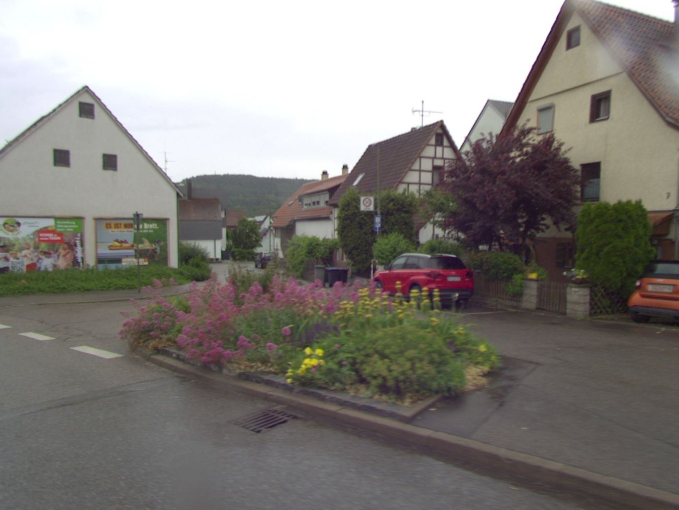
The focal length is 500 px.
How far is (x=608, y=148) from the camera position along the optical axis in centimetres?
1526

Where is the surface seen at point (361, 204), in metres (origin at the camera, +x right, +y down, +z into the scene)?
(0.97, -2.09, 21.60)

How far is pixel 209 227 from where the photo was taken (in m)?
60.2

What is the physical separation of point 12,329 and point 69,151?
15.9 meters

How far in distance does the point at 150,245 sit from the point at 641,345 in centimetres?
2475

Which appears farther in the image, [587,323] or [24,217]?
[24,217]

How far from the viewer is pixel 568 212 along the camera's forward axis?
1512 centimetres

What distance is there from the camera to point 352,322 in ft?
22.6

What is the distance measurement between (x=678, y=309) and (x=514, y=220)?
5477 millimetres

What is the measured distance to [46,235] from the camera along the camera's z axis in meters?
24.2

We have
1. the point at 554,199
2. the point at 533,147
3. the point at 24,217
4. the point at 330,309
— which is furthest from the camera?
the point at 24,217

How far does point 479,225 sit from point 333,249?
891 inches

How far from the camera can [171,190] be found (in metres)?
28.0

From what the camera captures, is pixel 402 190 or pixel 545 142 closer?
pixel 545 142

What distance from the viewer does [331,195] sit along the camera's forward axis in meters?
39.3

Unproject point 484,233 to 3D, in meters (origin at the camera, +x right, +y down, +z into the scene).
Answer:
(4.29, -0.62, 14.65)

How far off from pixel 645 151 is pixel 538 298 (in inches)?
207

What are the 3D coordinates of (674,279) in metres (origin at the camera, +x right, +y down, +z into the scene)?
(7.38, 0.53, 10.80)

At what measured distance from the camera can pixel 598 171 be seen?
17.1 metres

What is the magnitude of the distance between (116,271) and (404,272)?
15069 mm

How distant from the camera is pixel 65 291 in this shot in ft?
70.3

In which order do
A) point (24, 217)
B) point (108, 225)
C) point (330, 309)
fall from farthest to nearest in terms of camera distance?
point (108, 225)
point (24, 217)
point (330, 309)

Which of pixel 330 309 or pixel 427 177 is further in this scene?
pixel 427 177
